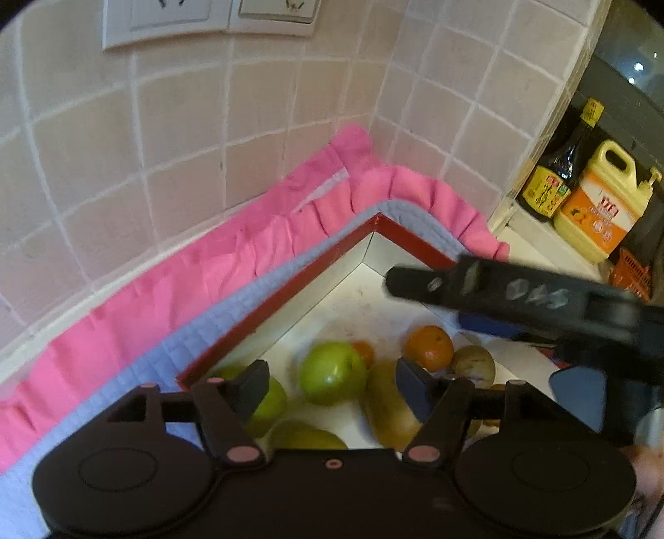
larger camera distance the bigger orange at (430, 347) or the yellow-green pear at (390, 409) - The bigger orange.
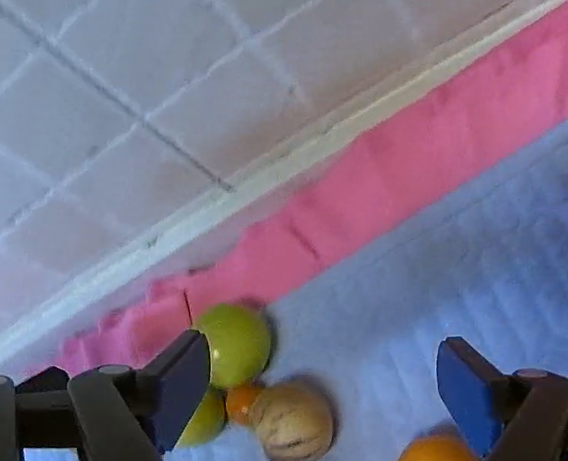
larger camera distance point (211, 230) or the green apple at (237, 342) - Point (211, 230).
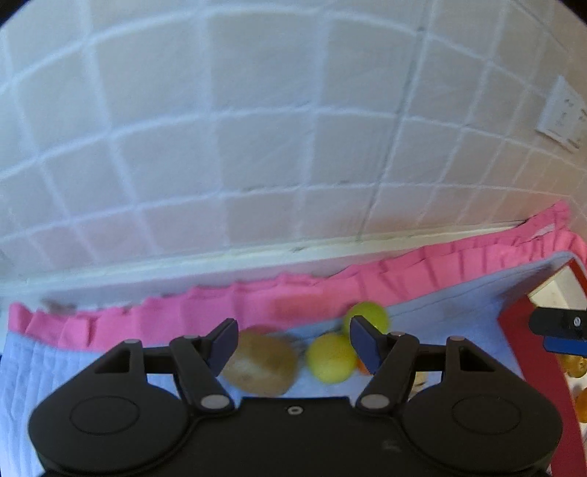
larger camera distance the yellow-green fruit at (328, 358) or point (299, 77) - The yellow-green fruit at (328, 358).
